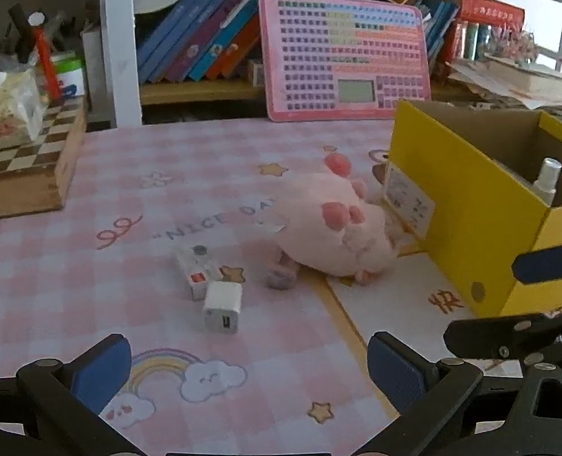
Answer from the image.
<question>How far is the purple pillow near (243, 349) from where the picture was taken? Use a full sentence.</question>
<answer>I can't see the purple pillow here.</answer>
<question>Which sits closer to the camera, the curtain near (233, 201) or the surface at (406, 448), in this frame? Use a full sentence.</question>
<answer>I can't answer that: there isn't a curtain in the photo.</answer>
